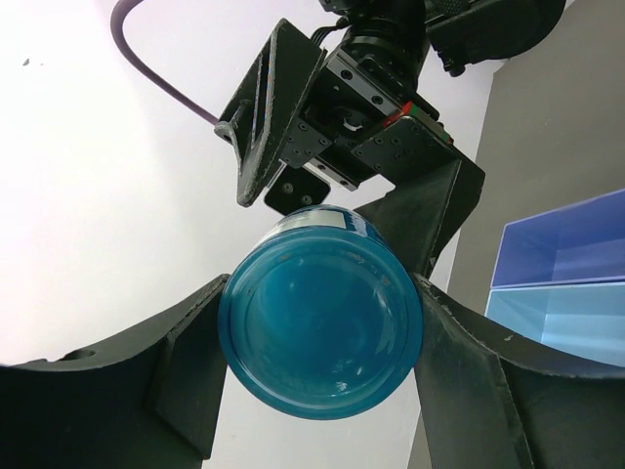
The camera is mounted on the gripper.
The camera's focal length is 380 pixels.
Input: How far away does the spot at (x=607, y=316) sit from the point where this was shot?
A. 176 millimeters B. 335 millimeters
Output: B
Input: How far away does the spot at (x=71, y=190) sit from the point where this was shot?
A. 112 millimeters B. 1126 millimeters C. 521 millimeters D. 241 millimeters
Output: C
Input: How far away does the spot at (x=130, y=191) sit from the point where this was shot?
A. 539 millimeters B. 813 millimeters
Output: A
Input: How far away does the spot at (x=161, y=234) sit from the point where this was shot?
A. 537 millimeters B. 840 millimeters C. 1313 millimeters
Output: A
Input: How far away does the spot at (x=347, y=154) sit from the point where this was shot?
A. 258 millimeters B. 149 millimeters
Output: A
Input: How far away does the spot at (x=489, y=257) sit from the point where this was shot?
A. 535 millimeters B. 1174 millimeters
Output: A
